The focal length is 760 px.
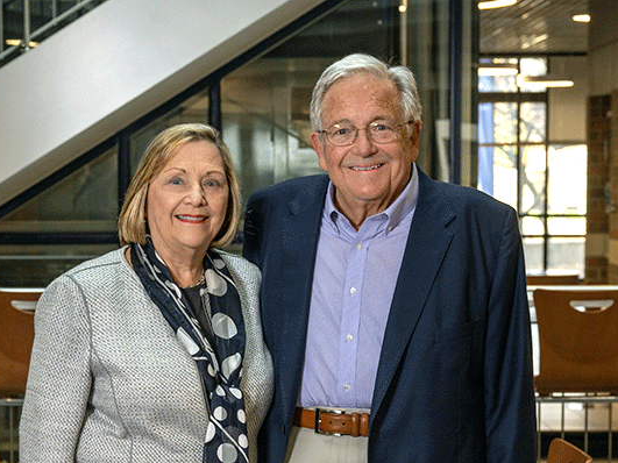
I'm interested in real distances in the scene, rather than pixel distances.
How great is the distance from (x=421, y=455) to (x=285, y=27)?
161 inches

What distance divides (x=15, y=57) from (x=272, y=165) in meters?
1.82

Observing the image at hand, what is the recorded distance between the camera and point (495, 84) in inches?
240

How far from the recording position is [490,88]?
5.93 metres

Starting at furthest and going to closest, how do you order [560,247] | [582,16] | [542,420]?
[560,247], [582,16], [542,420]

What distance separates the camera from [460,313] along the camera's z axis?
1.79 metres

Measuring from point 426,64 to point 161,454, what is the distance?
434 centimetres

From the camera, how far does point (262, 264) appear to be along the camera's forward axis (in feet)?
6.97

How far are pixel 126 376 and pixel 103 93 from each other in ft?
10.1

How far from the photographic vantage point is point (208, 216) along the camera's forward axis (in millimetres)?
1815

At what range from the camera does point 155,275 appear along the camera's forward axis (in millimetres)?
1772

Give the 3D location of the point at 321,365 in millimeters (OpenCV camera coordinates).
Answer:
(31, 324, 1832)

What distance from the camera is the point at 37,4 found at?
486 cm

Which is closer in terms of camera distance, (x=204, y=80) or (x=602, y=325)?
(x=602, y=325)

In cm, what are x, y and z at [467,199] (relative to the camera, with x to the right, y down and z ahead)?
(39, -8, 190)

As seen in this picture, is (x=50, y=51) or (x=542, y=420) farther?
(x=542, y=420)

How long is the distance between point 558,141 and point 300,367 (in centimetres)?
655

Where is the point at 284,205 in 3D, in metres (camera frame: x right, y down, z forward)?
(-0.07, -0.07, 2.10)

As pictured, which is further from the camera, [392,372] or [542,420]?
[542,420]

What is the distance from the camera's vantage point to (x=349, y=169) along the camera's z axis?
1879mm

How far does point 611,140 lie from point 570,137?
32.5 inches

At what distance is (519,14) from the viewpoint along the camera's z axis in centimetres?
625

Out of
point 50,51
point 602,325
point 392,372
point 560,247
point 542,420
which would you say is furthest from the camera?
point 560,247
